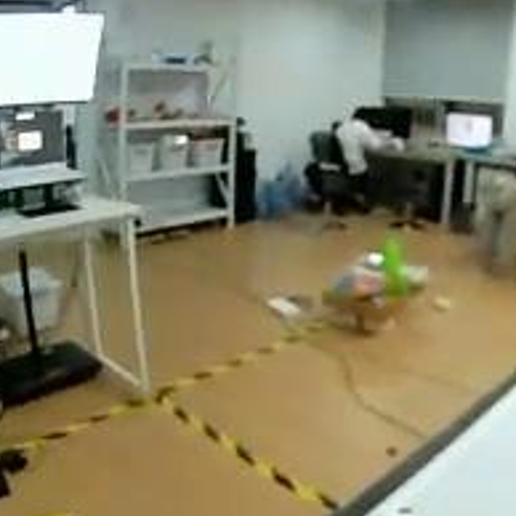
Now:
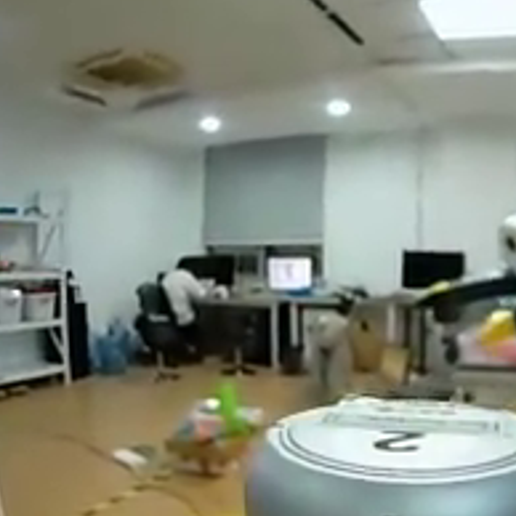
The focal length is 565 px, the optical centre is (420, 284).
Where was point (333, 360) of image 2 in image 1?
[505, 224]
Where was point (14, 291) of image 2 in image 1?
[180, 137]
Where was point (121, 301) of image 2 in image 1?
[292, 147]
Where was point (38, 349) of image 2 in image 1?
[203, 194]
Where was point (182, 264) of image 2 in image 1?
[358, 114]
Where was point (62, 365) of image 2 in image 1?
[226, 210]
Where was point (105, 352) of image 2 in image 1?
[271, 198]
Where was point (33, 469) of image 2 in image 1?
[185, 313]
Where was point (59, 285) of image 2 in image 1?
[228, 132]
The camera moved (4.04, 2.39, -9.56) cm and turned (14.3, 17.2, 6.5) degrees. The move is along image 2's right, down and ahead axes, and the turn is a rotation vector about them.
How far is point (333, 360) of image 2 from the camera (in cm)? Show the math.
In image 1: (505, 224)
Lens distortion: small
Without the rotation = (505, 224) rotated by (-14.3, -17.2, -6.5) degrees = (334, 367)
Parallax in y = 367 - 360 = 7 px, too small to triangulate
Depth ≈ 388.8 cm
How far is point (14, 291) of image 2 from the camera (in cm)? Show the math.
In image 1: (180, 137)
Lens distortion: too large to triangulate
Depth ≈ 378.1 cm
